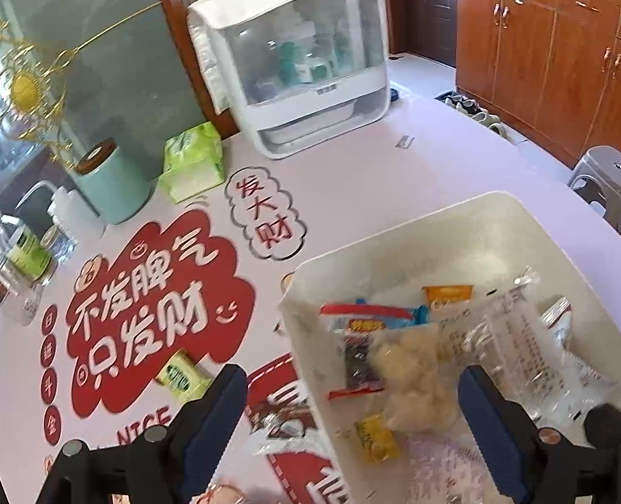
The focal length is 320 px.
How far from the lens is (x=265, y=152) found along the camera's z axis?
49.5cm

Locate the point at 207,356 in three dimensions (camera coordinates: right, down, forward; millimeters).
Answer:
(-116, 112, 330)

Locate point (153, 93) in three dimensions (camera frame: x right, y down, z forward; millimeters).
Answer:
(-314, -315, 521)

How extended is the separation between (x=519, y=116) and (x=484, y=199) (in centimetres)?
182.8

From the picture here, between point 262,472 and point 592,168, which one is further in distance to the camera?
point 592,168

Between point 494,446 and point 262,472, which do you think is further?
point 262,472

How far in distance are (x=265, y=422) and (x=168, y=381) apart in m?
0.123

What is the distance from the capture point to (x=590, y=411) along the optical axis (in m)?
0.074

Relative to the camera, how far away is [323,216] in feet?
1.371

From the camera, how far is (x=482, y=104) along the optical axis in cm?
175.9

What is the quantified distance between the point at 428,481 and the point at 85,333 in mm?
488

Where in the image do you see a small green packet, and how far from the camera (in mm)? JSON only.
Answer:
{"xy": [182, 375], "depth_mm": 303}

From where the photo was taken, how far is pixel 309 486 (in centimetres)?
22.8

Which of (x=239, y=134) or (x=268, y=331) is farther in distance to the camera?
(x=239, y=134)

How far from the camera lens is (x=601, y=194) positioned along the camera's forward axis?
85.3 centimetres

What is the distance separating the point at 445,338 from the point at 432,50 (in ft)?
10.224

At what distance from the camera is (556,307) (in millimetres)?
218

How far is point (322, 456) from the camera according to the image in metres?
0.243

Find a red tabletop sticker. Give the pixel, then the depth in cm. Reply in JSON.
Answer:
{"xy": [142, 308], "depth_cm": 39.4}
